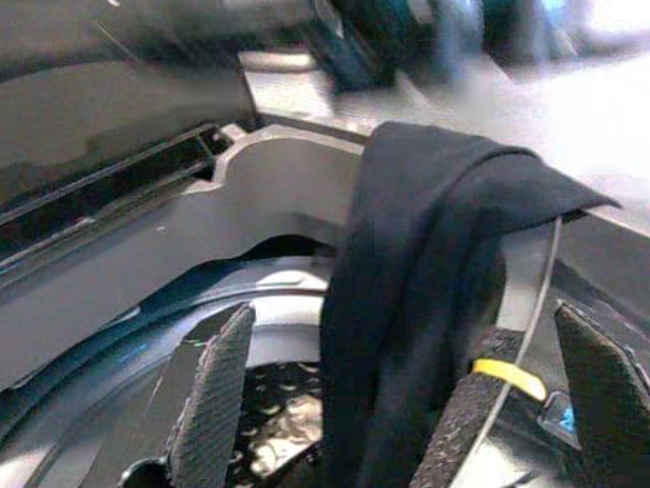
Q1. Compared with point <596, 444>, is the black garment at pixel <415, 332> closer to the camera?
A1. no

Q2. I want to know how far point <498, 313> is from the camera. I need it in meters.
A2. Roughly 0.253 meters.

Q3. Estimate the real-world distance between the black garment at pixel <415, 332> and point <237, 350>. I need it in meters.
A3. Roughly 0.205 meters.

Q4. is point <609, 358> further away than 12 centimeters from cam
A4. no

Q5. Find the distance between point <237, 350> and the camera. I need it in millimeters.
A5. Maybe 98 millimeters.

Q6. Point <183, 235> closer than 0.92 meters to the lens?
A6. yes

